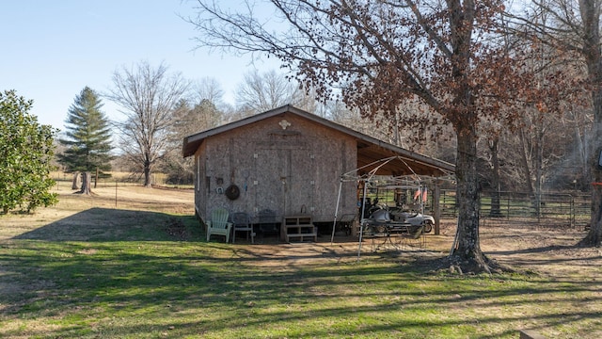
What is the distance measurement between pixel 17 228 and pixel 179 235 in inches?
180

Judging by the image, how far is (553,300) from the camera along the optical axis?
23.2 ft

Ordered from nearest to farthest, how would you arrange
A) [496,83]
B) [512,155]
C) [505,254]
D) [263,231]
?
1. [496,83]
2. [505,254]
3. [263,231]
4. [512,155]

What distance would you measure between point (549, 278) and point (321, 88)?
6.04m

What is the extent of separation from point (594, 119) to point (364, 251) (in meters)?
7.95

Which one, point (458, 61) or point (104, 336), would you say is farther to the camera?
point (458, 61)

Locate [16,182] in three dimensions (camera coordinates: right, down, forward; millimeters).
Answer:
(-9787, 437, 15203)

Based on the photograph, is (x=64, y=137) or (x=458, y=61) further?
(x=64, y=137)

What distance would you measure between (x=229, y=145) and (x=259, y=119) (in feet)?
4.01

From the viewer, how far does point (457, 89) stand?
8695 mm

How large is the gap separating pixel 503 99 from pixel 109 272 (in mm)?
8157

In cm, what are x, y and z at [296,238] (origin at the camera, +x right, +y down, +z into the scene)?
(-13, 207, 1327)

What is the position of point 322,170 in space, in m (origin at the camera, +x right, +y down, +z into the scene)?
(0.66, 0.04, 13.82)

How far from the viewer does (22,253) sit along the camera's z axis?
945cm

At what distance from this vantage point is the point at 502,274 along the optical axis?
8.91 m

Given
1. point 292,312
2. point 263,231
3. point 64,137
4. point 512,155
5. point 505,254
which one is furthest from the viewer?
point 64,137

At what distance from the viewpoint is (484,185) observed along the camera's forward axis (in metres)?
37.0

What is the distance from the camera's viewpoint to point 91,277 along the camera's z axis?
7895 millimetres

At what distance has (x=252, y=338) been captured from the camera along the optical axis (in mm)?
5012

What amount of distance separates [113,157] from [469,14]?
47.0m

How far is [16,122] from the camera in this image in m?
15.5

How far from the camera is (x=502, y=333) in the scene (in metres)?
5.45

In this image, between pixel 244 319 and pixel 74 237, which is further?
pixel 74 237
